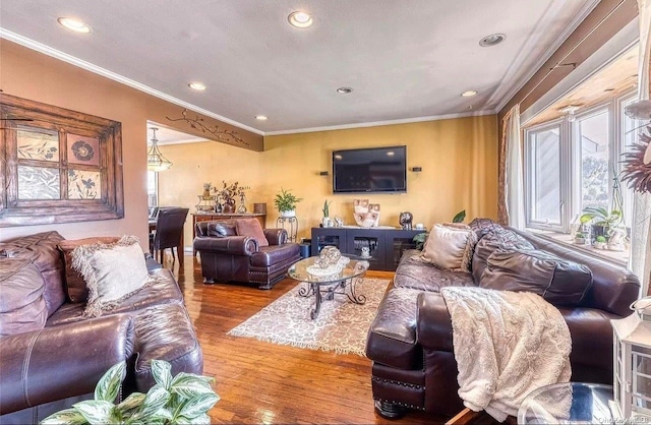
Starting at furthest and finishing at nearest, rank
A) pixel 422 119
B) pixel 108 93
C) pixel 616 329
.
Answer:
pixel 422 119 → pixel 108 93 → pixel 616 329

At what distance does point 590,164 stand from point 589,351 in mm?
2022

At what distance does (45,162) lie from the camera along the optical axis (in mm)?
2371

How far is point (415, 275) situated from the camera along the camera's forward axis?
2.62m

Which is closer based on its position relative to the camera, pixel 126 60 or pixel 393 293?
pixel 393 293

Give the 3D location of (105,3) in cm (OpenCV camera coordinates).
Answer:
(-141, -134, 178)

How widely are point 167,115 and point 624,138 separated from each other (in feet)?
14.6

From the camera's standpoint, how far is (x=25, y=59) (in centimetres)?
224

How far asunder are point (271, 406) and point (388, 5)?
2.56 metres

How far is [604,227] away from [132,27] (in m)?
3.75

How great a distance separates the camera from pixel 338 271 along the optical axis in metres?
2.79

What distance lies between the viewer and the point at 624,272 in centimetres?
132

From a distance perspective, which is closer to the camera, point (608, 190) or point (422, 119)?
point (608, 190)

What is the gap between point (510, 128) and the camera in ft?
10.8

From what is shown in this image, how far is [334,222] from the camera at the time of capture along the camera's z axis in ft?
16.1

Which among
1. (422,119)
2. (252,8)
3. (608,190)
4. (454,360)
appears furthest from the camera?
(422,119)

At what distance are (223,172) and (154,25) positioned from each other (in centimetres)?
405

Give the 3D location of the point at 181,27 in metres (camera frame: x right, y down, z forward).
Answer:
(-1.05, -1.35, 2.04)

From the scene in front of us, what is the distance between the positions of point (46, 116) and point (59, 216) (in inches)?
33.4

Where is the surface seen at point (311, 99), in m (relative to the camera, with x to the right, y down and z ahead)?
(-0.18, -1.48, 3.62)

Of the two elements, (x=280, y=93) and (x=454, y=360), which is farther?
(x=280, y=93)

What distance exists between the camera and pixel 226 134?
14.9ft

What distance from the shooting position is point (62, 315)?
176 centimetres
